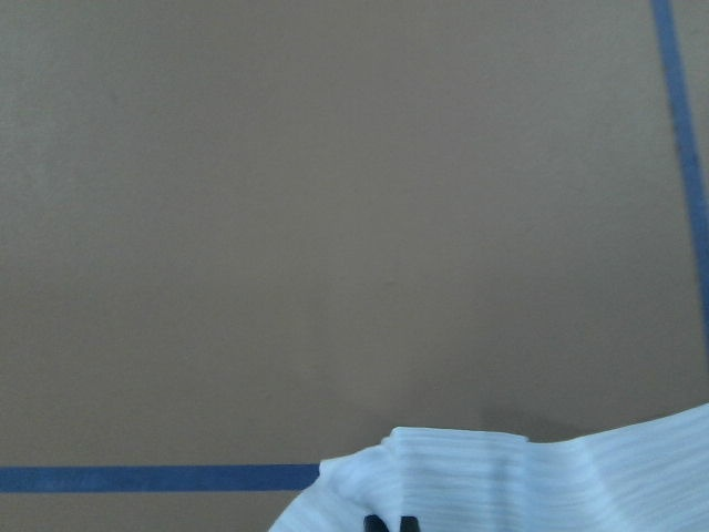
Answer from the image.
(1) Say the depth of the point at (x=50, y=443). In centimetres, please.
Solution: 21.2 centimetres
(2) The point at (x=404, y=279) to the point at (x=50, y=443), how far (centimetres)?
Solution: 16.3 centimetres
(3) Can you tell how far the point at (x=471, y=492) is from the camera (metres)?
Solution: 0.195 metres
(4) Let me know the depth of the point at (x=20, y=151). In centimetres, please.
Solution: 23.7 centimetres
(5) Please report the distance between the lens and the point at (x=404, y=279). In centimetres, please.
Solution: 22.9 centimetres
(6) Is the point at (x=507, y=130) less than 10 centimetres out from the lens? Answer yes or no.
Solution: No
